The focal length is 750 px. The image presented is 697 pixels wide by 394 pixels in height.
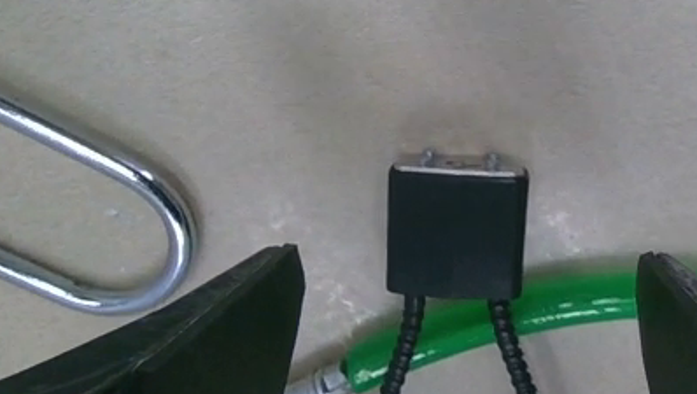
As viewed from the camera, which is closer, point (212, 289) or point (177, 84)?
point (212, 289)

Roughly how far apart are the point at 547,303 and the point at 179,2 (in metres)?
0.118

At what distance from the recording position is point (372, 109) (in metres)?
0.190

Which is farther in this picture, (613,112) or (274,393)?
(613,112)

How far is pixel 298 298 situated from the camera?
0.518ft

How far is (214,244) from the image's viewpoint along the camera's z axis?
207mm

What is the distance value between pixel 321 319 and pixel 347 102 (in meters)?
0.061

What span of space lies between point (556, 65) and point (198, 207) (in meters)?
0.098

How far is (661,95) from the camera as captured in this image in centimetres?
18.0

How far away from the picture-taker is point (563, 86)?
18.2 cm

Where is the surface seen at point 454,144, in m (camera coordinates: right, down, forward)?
(0.027, -0.013, 0.190)

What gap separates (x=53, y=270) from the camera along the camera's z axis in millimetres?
214

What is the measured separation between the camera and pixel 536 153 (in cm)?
18.9

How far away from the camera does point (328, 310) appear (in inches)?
8.29

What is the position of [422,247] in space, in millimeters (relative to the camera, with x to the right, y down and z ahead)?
(18, 12, 180)

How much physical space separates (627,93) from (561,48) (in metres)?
0.021

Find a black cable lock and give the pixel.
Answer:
(459, 228)
